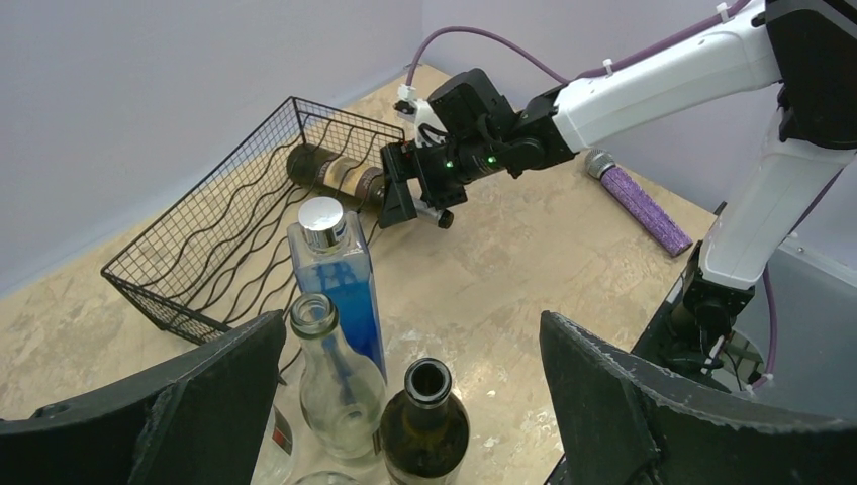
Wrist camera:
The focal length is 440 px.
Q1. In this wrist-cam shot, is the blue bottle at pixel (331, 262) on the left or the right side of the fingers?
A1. left

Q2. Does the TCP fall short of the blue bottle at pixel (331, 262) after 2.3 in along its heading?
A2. yep

